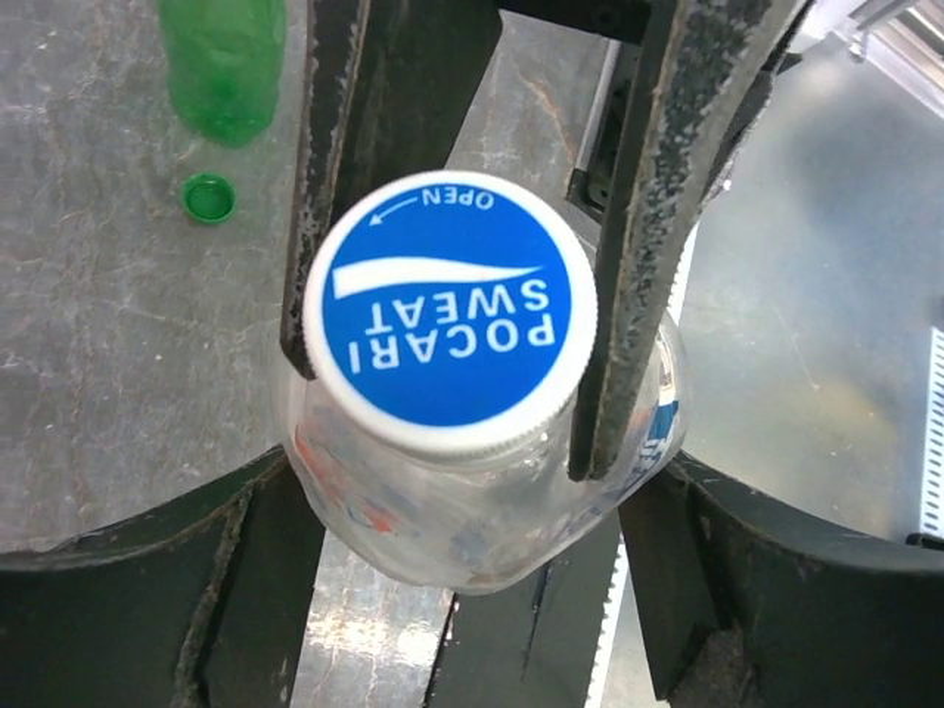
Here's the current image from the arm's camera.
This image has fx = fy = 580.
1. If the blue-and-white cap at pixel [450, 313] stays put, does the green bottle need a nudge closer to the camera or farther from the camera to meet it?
closer
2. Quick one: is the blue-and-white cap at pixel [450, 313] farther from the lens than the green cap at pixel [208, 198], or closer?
closer
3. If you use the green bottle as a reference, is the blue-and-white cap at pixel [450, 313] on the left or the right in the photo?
right
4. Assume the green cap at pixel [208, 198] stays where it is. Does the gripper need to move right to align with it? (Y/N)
N
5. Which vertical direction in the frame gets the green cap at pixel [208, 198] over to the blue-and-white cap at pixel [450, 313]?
down
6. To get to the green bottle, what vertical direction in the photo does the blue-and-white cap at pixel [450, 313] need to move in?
up
